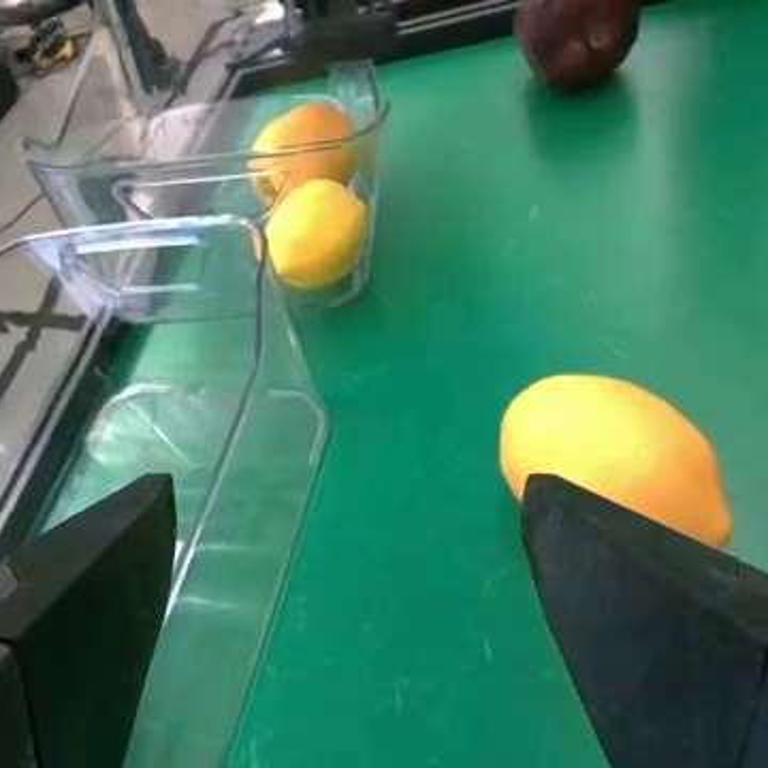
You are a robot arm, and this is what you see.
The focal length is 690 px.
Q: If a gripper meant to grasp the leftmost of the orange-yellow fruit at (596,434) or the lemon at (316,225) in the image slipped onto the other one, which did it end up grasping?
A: the orange-yellow fruit
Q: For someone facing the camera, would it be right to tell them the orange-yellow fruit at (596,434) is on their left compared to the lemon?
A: yes
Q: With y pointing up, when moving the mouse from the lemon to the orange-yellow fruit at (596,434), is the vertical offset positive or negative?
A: negative
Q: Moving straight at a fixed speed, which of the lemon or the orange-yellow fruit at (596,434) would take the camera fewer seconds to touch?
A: the orange-yellow fruit
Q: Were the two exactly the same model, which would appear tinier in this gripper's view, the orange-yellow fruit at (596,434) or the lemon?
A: the lemon
